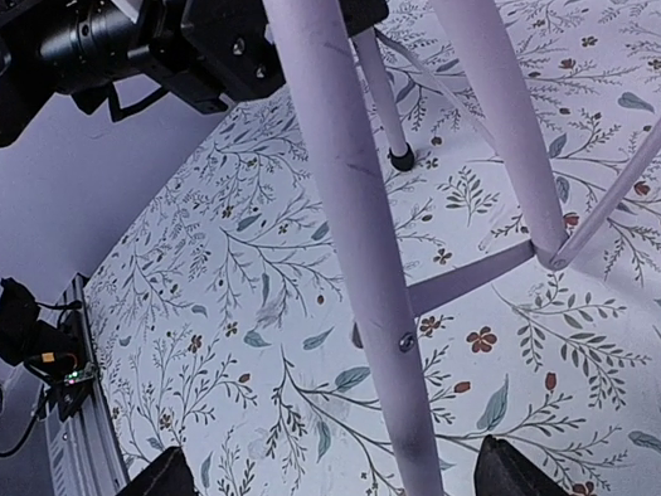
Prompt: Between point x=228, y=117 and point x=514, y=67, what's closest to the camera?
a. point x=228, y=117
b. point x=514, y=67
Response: b. point x=514, y=67

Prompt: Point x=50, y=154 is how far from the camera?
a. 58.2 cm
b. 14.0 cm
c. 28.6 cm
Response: a. 58.2 cm

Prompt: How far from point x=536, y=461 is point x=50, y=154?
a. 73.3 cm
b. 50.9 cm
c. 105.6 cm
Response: a. 73.3 cm

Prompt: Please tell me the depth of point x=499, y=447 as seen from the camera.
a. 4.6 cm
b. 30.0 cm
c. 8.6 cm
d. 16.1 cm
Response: c. 8.6 cm

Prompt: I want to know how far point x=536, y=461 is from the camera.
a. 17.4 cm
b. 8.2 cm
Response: a. 17.4 cm

